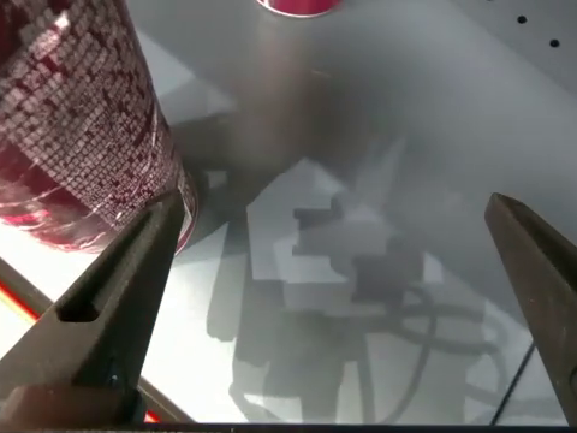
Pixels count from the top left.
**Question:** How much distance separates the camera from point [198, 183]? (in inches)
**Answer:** 8.5 in.

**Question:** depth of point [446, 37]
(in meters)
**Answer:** 0.273 m.

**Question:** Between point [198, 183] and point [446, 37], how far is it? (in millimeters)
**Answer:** 204 mm.

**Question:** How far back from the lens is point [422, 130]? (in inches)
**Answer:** 9.7 in.

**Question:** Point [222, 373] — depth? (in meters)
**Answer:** 0.187 m.

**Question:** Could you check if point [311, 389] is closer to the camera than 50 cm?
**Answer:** Yes.

